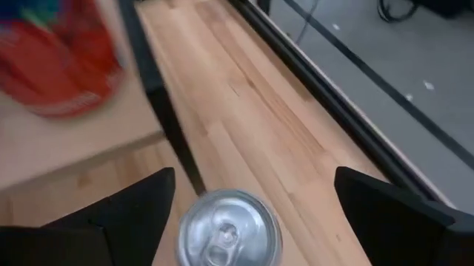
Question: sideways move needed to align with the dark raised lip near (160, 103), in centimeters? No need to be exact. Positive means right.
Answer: -5

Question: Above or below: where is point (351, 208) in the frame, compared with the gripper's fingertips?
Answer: below

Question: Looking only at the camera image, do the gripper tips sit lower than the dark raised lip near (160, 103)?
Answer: yes

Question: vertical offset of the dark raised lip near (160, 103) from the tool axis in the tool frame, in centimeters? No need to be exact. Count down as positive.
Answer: -3

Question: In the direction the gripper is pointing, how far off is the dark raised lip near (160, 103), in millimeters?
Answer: 24

